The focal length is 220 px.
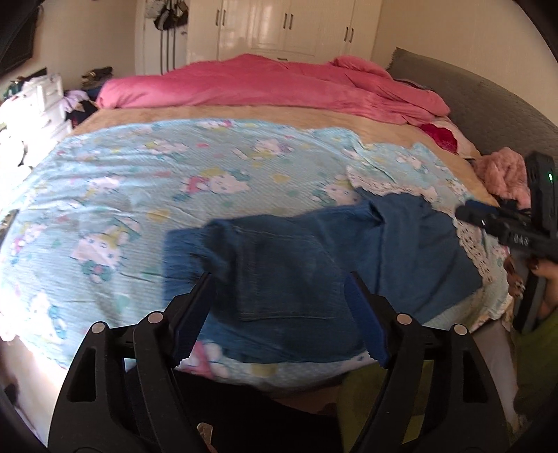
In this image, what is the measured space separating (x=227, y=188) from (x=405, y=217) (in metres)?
0.298

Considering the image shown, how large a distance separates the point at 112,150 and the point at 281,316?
533 mm

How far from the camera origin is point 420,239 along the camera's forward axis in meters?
0.288

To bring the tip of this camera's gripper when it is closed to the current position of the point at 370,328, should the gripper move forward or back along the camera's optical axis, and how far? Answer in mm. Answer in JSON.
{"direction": "back", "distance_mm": 56}

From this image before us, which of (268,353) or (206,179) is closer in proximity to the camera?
(268,353)

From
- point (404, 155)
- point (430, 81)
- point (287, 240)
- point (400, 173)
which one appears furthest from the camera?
point (430, 81)

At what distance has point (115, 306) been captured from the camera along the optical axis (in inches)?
6.90

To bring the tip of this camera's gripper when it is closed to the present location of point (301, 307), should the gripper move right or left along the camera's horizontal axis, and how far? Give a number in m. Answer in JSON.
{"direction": "right", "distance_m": 0.022}

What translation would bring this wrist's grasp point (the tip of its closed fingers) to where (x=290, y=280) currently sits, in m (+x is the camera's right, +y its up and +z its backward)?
(0.012, -0.025, -0.083)

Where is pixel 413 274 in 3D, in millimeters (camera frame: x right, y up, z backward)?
(183, -71, -245)

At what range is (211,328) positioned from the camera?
164 mm

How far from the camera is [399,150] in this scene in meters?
0.570

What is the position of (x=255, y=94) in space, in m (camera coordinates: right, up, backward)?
(-0.085, 0.469, -0.685)

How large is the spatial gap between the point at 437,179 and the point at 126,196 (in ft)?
2.422

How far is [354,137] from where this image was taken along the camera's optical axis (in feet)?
1.679

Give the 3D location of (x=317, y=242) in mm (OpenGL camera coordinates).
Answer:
(46, -23, -251)

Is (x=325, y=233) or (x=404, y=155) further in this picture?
(x=404, y=155)

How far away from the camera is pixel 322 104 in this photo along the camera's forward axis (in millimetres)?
777

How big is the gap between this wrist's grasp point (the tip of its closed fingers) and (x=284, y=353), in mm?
88

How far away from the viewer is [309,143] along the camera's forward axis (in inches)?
19.30

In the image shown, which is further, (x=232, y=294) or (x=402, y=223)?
(x=402, y=223)

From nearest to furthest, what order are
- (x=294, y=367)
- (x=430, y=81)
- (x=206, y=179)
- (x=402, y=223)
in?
1. (x=294, y=367)
2. (x=402, y=223)
3. (x=206, y=179)
4. (x=430, y=81)

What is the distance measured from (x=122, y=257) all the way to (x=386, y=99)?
1.298 meters

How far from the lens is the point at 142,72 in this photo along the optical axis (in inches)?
86.88

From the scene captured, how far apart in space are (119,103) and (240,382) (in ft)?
3.336

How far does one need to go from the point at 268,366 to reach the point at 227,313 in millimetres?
76

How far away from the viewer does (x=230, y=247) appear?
0.204 metres
